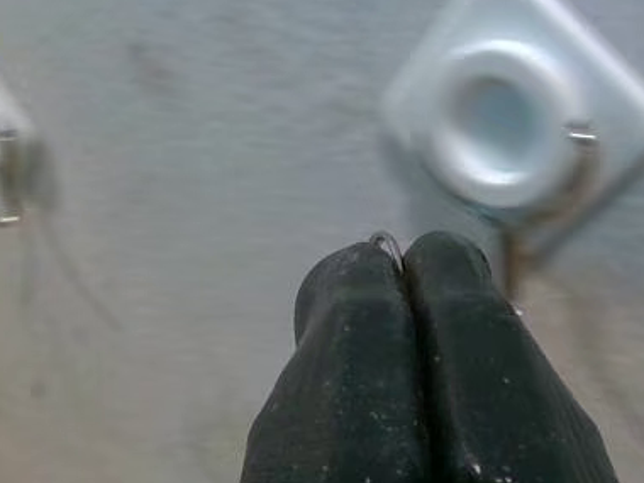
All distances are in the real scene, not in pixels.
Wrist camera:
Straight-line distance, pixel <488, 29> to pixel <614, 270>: 50 mm.
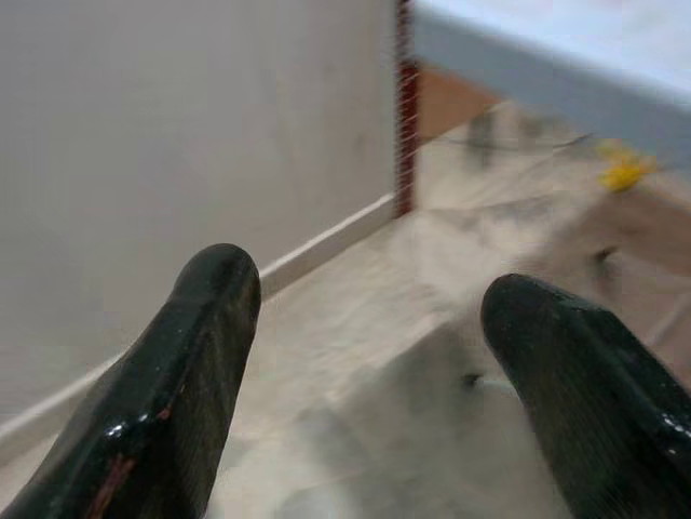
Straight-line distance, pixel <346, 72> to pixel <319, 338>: 571 mm.
